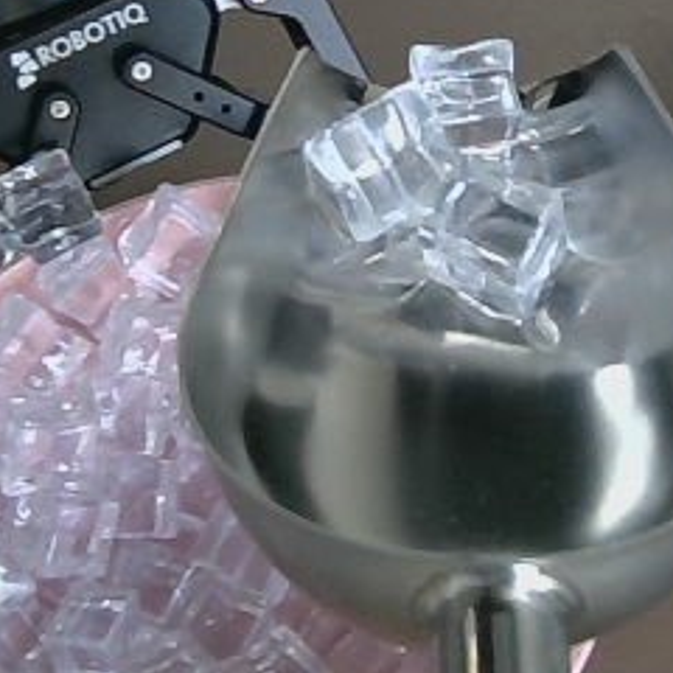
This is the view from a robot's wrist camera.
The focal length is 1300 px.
If this photo were rotated 180 degrees, which side would the ice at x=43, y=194 be on, left or right?
(1) left
(2) right
Answer:
2
To push the ice off the farther of the photo's left and right edges, which side of it do I poke, left or right?
(1) right
(2) left
Answer:
2
